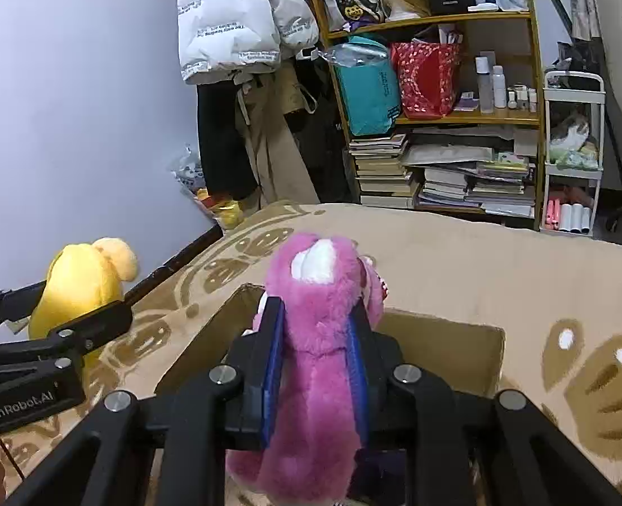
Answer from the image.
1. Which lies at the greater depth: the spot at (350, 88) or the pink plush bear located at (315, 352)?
The spot at (350, 88).
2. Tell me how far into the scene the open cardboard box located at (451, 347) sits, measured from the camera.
254 mm.
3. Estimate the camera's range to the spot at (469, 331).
235 mm.
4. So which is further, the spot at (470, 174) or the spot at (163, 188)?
The spot at (163, 188).
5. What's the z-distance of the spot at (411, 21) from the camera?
839 mm.
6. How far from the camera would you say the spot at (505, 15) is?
681 mm.
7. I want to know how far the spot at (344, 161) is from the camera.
1249 mm.
